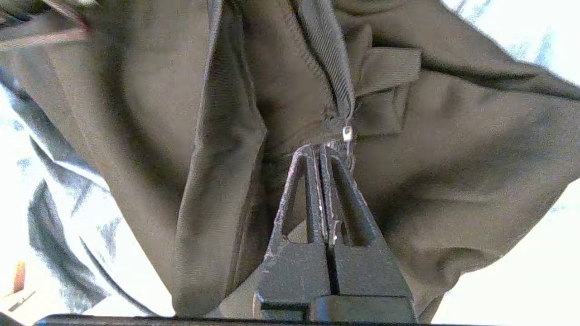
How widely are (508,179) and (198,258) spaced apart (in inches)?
8.43

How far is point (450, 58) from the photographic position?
0.211m

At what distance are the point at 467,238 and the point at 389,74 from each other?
4.96 inches

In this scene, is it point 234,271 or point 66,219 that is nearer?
point 234,271

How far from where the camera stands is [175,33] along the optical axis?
212 mm

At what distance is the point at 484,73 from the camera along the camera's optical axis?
21.3cm

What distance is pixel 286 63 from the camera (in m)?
0.194

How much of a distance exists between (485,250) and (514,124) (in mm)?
89

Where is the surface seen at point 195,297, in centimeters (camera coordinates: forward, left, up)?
(20.8, 6.9, -9.6)

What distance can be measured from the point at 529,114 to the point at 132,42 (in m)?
0.292

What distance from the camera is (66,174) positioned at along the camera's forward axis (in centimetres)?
34.9

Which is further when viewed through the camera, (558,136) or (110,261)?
(110,261)

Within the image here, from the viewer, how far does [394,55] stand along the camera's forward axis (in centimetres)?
20.9

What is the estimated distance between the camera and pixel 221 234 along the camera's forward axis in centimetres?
20.1

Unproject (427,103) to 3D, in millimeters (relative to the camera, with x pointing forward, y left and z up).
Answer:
(221, -103, 46)

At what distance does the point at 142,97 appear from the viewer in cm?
23.2

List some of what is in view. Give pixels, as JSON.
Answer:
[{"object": "zipper", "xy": [347, 133]}]
